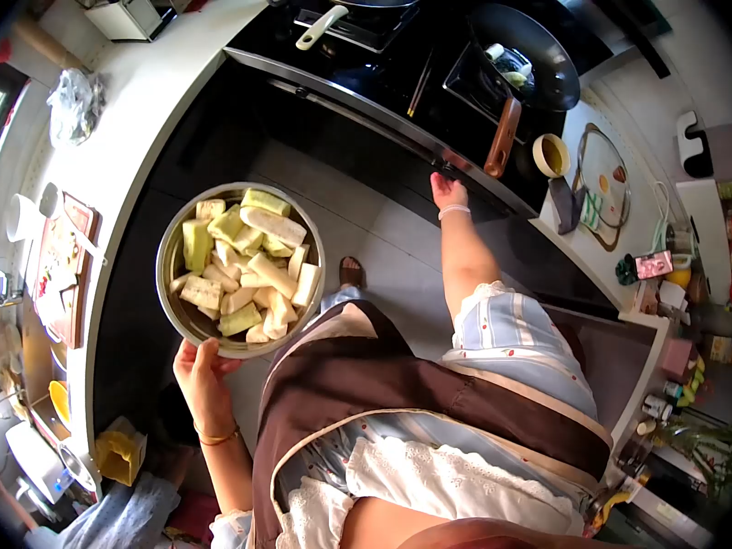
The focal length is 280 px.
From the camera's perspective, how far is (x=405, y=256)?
1.317 meters

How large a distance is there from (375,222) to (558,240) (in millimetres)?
825

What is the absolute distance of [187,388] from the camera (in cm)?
26.6

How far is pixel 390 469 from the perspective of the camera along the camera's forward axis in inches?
7.38

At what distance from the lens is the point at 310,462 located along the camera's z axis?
0.736 feet

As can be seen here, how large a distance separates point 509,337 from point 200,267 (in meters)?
0.387

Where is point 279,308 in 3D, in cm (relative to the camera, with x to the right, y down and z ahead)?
(-11.1, 4.4, 35.2)

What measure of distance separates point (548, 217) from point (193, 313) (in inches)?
30.86

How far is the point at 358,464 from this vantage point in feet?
0.665

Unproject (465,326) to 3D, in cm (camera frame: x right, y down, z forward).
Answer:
(11.0, 5.7, 29.5)

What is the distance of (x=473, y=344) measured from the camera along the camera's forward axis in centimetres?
27.0

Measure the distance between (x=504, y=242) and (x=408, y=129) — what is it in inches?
41.29

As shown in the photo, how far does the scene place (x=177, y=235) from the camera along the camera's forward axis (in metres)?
0.324

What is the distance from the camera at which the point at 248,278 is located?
36.0 cm

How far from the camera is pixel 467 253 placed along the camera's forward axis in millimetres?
399

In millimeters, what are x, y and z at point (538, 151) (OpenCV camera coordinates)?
(412, -293, 534)
